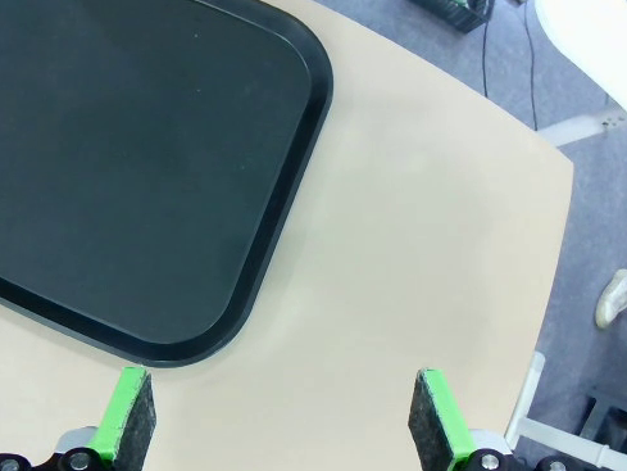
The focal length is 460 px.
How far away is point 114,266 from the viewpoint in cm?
28.3

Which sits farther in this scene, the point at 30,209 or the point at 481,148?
the point at 481,148

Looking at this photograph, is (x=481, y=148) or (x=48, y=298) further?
(x=481, y=148)

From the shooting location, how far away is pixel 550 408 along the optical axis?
4.772 ft

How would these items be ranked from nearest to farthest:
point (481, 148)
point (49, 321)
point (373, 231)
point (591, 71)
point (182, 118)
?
point (49, 321)
point (182, 118)
point (373, 231)
point (481, 148)
point (591, 71)

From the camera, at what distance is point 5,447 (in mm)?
250

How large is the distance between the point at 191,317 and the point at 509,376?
277mm

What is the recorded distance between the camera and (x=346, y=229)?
0.337m

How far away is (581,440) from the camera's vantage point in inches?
42.13

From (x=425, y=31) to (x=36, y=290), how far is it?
4.903 feet

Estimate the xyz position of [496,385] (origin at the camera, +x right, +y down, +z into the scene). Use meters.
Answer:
(0.162, 0.130, 0.370)

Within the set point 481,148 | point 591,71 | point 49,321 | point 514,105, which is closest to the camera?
point 49,321

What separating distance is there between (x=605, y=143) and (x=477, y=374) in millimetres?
1766

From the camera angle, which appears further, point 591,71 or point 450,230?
point 591,71

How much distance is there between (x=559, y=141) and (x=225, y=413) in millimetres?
792

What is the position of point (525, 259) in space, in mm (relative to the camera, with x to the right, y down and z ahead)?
(191, 21, 388)

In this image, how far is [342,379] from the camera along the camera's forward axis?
32.8 centimetres

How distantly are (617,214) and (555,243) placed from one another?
1608 millimetres

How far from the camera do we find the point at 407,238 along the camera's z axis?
1.152ft

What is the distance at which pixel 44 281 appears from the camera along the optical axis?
10.52 inches

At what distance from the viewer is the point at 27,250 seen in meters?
0.265

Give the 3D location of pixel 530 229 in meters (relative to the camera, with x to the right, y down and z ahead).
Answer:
(0.198, -0.007, 0.392)
